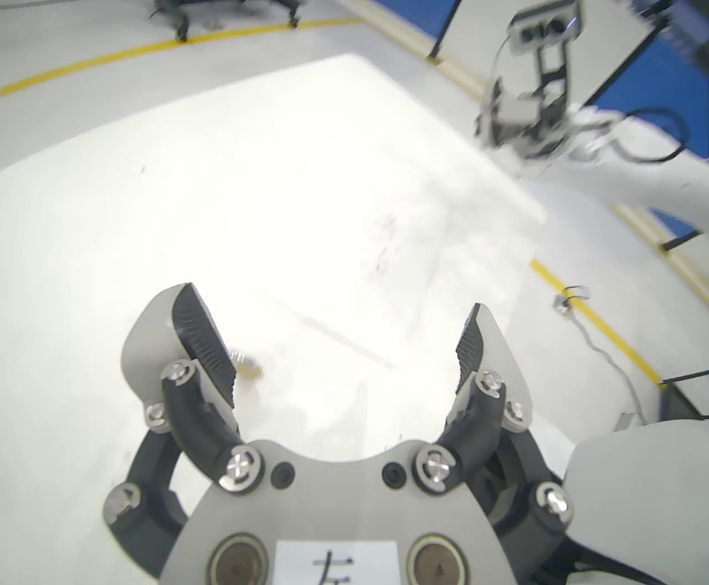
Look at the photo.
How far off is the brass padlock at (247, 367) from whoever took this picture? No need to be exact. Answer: 0.25m
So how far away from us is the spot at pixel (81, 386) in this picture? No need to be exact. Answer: 0.21m
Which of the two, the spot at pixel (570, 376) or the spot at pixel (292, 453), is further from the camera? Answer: The spot at pixel (570, 376)
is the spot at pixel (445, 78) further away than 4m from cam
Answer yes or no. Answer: No
